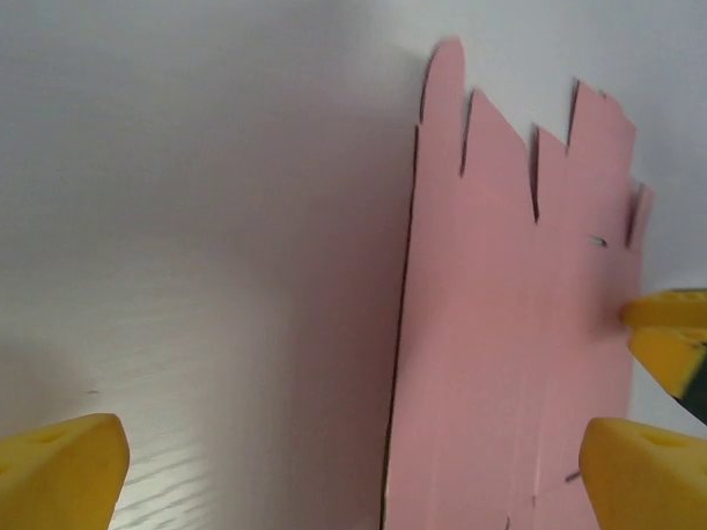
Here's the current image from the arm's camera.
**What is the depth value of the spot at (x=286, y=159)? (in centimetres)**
14.2 cm

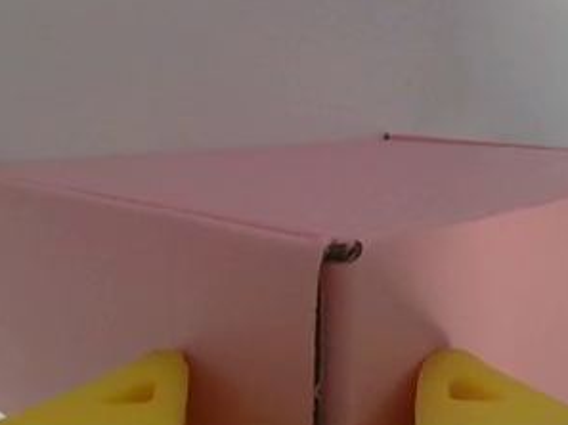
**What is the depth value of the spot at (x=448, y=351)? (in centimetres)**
9.2 cm

